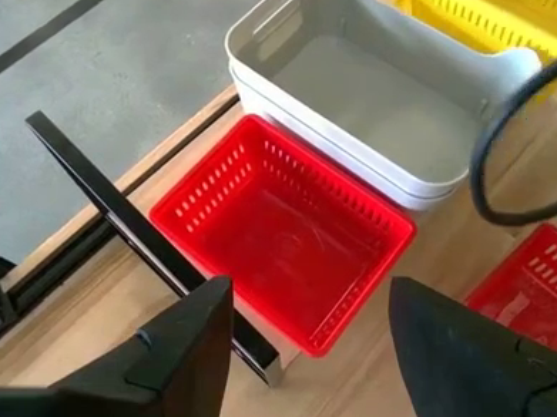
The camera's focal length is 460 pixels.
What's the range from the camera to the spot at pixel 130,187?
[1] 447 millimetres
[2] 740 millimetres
1
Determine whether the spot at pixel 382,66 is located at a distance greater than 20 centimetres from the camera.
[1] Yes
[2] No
1
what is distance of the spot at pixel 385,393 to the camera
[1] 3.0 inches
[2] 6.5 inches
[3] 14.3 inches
3
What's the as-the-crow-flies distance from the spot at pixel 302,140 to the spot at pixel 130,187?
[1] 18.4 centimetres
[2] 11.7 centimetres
1
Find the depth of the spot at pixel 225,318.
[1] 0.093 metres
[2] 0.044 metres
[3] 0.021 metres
1
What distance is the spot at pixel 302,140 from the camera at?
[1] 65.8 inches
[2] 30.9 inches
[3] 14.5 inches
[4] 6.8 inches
3
